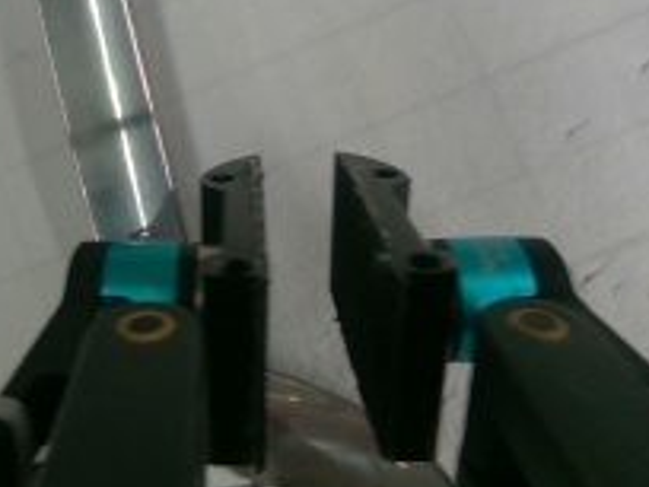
How much distance separates the camera from the spot at (237, 141)? 13.3 centimeters
Which is farther away in this picture, the spot at (68, 233) or the spot at (628, 389)? the spot at (68, 233)
From where this photo was taken, how far away is the spot at (87, 278)? 7.6 centimeters
